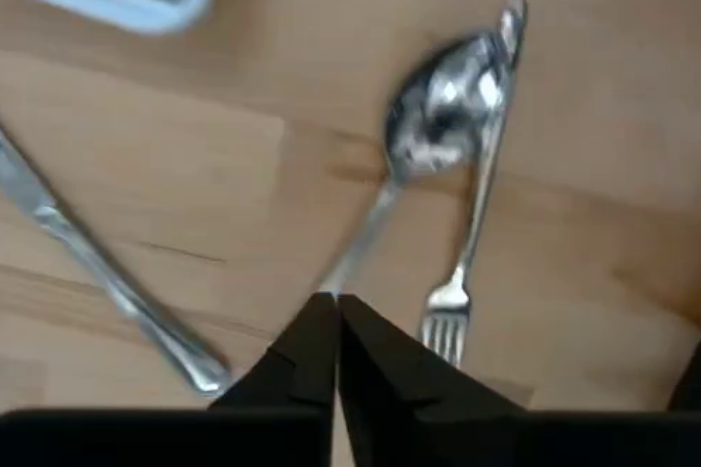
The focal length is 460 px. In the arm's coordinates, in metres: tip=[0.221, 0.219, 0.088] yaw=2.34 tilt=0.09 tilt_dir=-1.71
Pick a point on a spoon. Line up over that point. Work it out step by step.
Spoon: pixel (438, 92)
Spot straight below the gripper: (332, 214)
Gap right in the image ≈ 0.042 m
Gap up in the image ≈ 0.052 m
Image right, in the arm's axes = (cos(yaw), sin(yaw)) = (cos(2.34), sin(2.34)) = (-0.696, 0.718)
Image up, in the arm's axes = (-sin(yaw), cos(yaw)) = (-0.718, -0.696)
Move = gap right * image right + gap up * image up = 0.042 * (-0.696, 0.718) + 0.052 * (-0.718, -0.696) = (-0.067, -0.006) m
Target = tip + move = (0.221, 0.219) + (-0.067, -0.006) = (0.154, 0.213) m
Distance to move = sqrt((-0.067)^2 + (-0.006)^2) = 0.067 m
Lined up to begin with (within 0.02 m)? 0.067 >= 0.02, so no
